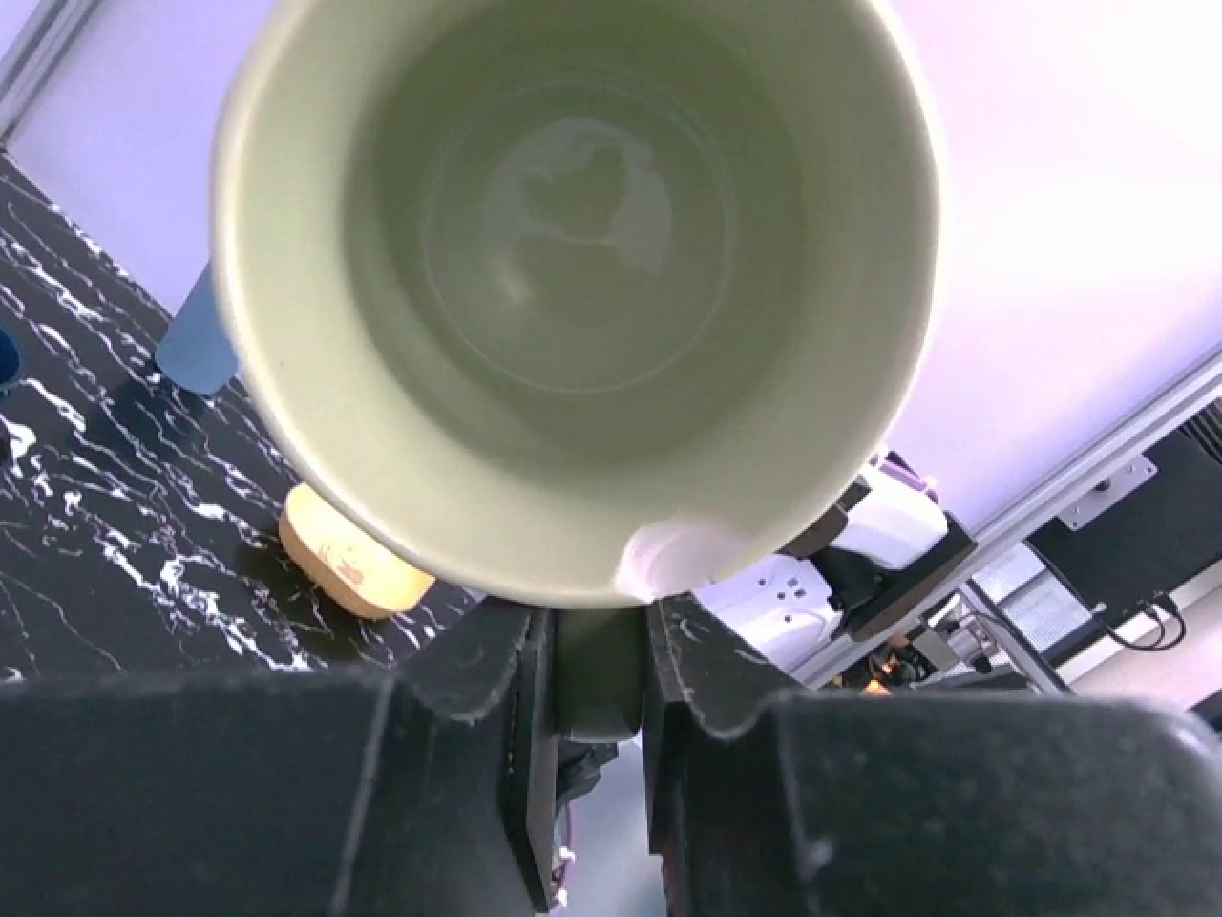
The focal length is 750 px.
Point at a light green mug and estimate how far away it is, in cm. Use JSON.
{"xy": [575, 272], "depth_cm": 13.7}
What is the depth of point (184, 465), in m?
0.600
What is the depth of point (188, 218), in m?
0.768
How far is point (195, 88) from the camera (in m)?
0.735
